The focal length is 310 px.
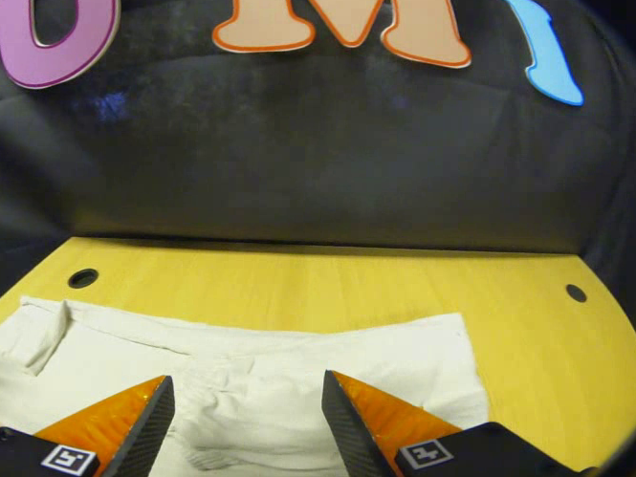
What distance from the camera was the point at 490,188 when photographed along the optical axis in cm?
42.5

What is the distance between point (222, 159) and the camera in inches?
14.26

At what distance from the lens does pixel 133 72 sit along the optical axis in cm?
26.5

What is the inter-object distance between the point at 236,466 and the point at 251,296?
23.7cm

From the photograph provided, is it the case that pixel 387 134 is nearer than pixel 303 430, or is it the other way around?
pixel 303 430

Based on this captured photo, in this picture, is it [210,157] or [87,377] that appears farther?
[210,157]

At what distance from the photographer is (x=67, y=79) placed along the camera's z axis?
0.238 m

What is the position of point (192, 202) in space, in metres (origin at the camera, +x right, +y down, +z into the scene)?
(-0.171, -0.059, 0.394)

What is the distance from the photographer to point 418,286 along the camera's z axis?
0.427m

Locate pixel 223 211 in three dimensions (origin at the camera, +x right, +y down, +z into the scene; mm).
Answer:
(-131, -44, 411)

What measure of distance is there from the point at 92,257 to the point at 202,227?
0.199m

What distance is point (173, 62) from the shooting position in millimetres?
273

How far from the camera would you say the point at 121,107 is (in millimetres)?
290

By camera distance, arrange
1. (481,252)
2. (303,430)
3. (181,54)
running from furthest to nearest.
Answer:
(481,252) > (181,54) > (303,430)

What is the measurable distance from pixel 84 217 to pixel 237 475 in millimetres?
459

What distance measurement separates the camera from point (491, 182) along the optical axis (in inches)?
16.46

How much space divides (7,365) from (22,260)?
1.036 feet
